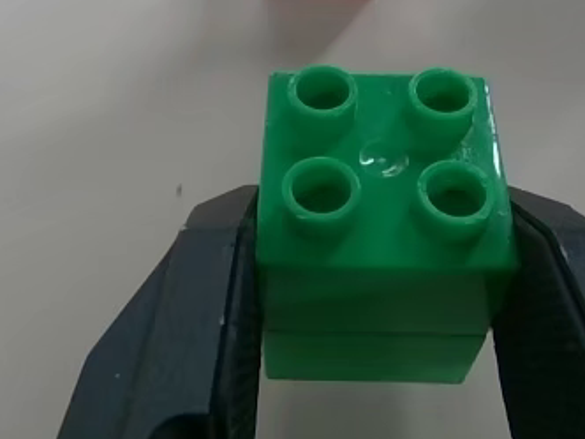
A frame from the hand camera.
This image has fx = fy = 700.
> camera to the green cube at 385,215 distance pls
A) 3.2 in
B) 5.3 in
A)
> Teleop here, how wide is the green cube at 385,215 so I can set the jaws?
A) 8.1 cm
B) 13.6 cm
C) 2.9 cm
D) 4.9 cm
C)
